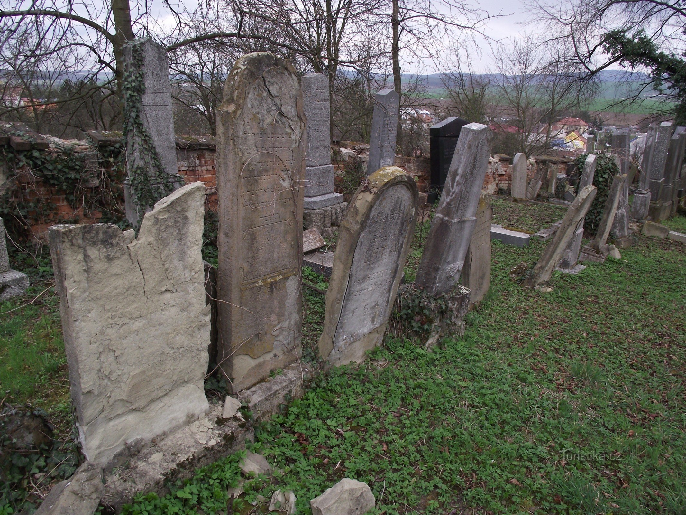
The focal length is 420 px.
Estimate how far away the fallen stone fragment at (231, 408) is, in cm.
280.3
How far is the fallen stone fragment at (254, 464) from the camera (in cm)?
263.5
